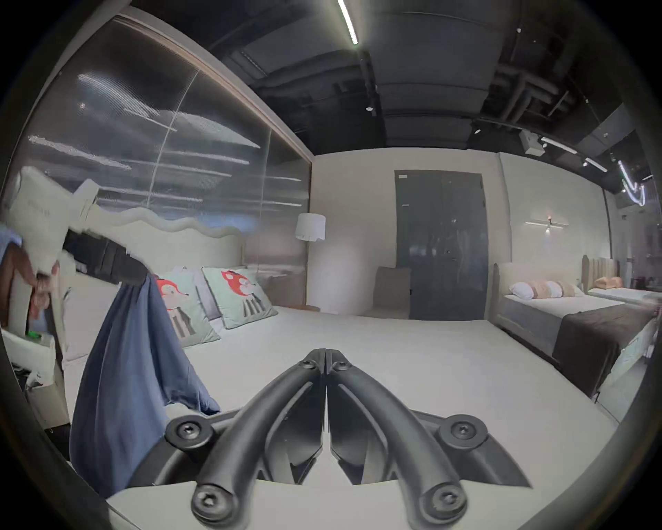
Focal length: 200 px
Q: checking depth order, point (240, 162) or point (465, 156) nearer the camera?
A: Point (240, 162).
Q: What is the depth value of point (487, 339)?
A: About 2.4 feet.
Q: So how far away from us is point (207, 228) in this picture?
A: About 4.2 feet.
Q: From where the camera is, is point (295, 126) the more distant one compared to point (428, 313)? (yes/no)
A: Yes.
Q: Could you estimate how far point (312, 115) is from the camera?
A: About 10.2 feet.
Q: How far is point (240, 162) located from point (312, 115)?
A: About 8.2 feet.
Q: Point (428, 313) and point (207, 228): distance?
A: About 9.4 feet.
